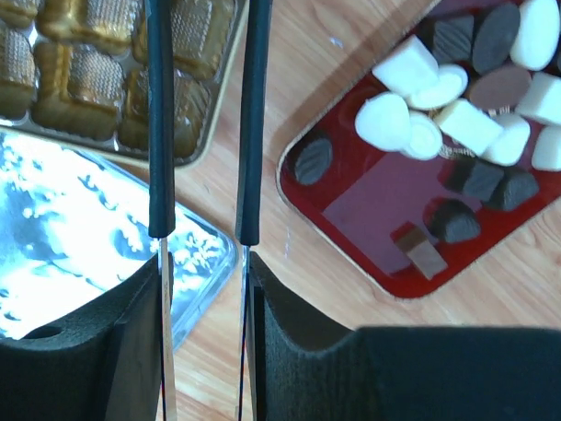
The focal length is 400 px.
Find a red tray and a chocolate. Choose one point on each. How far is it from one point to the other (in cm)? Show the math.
Red tray: pixel (379, 211), depth: about 28.6 cm
Chocolate: pixel (471, 119), depth: about 24.3 cm
Difference in the image plane: about 7.0 cm
Depth difference = 28.6 - 24.3 = 4.3 cm
Distance = sqrt(difference in the image plane^2 + depth difference^2) = sqrt(7.0^2 + 4.3^2) = 8.2 cm
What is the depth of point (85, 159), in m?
0.26
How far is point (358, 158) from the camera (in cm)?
26.8
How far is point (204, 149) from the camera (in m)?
0.20
